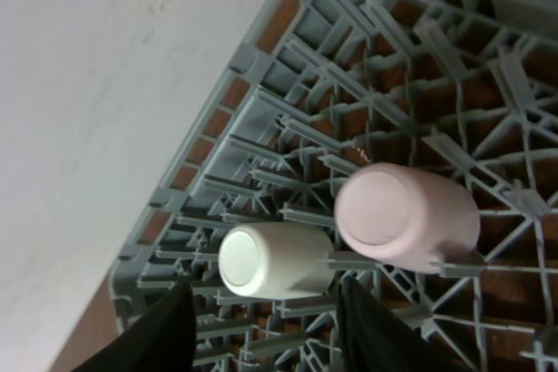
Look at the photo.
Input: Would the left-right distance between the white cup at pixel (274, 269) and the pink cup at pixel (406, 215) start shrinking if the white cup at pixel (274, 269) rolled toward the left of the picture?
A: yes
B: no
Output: B
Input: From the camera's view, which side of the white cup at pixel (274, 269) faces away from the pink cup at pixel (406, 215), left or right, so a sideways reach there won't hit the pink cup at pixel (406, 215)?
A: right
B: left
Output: B
